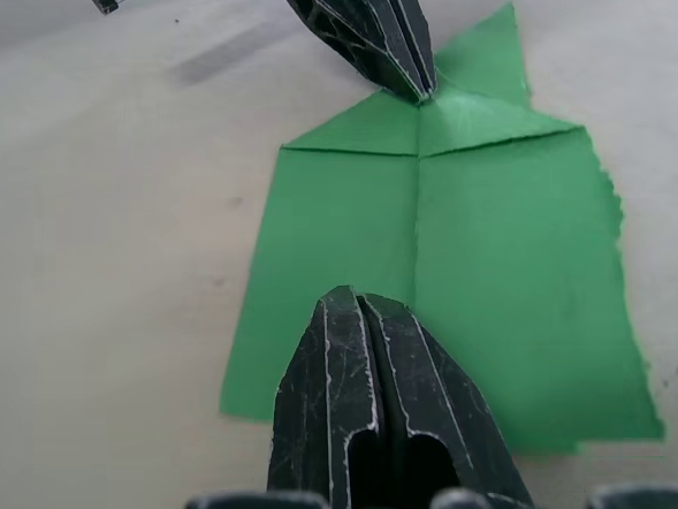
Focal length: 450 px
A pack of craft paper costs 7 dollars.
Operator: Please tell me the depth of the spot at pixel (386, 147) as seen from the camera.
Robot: 130 mm
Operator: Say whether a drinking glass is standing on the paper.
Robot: No, there is no drinking glass on the paper.
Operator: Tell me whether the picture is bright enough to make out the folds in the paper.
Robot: Yes, the light is bright enough for the folds to be seen clearly.
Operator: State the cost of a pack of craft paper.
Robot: 7 dollars
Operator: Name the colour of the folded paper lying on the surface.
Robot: The folded paper is green.
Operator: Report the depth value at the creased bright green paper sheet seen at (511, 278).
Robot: 101 mm
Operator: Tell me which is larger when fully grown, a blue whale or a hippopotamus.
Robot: A blue whale is larger than a hippopotamus.
